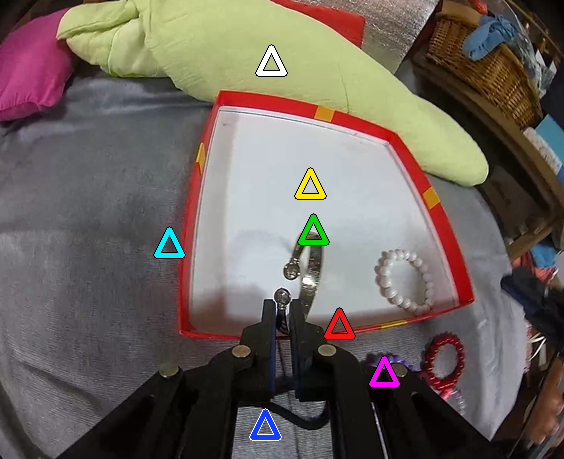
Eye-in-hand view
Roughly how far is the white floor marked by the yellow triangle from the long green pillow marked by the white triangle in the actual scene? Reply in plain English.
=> About 166 millimetres apart.
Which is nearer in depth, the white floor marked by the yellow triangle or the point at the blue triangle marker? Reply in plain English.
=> The point at the blue triangle marker is in front.
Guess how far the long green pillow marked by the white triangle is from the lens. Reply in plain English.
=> It's about 226 millimetres away.
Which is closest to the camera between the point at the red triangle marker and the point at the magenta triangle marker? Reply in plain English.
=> The point at the magenta triangle marker.
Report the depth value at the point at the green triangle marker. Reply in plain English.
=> I'd say 190 millimetres.
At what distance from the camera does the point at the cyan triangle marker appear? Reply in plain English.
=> I'd say 154 millimetres.
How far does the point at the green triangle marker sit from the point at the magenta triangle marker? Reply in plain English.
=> Roughly 135 millimetres in a straight line.
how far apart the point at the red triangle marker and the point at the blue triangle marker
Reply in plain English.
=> Roughly 87 millimetres.
